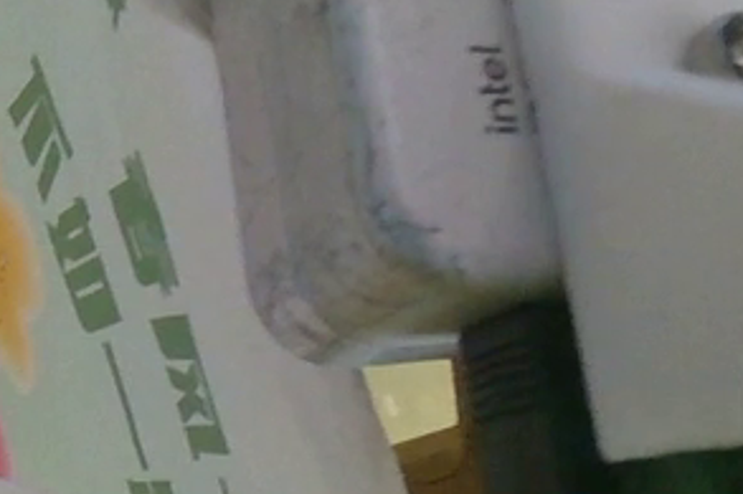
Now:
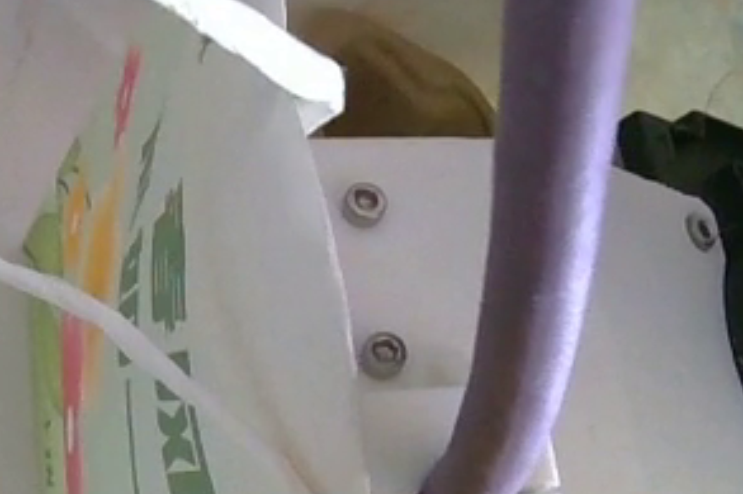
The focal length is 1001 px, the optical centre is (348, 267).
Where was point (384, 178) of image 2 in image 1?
moved
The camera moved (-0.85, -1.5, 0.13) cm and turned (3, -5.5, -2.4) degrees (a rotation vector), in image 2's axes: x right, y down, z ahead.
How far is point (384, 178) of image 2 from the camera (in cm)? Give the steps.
Match in image 1: it moved, so can't triangulate
Estimated depth ≈ 12.7 cm
